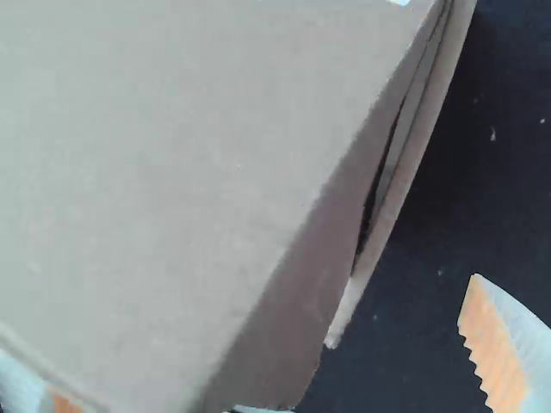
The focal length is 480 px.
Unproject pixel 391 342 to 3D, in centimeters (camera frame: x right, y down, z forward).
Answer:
(6.1, 7.0, 25.1)

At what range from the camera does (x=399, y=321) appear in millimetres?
245

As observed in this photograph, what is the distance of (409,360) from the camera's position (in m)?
0.250

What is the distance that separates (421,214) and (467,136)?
1.79 inches

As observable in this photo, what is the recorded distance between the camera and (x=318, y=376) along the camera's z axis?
0.278 metres

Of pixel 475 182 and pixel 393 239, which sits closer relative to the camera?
pixel 475 182

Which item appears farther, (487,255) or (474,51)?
(487,255)

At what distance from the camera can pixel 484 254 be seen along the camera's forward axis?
0.216 metres

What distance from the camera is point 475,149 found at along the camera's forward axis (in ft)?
0.662

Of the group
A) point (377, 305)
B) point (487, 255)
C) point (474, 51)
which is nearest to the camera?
point (474, 51)

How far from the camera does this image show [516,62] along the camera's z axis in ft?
0.590

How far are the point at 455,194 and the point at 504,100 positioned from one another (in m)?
0.053

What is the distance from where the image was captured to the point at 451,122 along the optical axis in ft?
0.663

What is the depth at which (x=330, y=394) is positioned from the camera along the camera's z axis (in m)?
0.278

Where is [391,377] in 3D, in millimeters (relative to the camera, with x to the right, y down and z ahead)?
(64, 94, 258)

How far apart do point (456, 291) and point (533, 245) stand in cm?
4.8

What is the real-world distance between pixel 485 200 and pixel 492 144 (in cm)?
2.7

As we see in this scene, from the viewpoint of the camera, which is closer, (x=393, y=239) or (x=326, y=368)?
(x=393, y=239)

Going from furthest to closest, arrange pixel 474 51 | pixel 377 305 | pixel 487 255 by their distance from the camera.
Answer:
pixel 377 305, pixel 487 255, pixel 474 51

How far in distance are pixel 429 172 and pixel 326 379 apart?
0.466ft

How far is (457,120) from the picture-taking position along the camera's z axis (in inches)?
7.91

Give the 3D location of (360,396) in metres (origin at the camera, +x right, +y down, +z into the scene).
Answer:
(0.048, 0.111, 0.271)
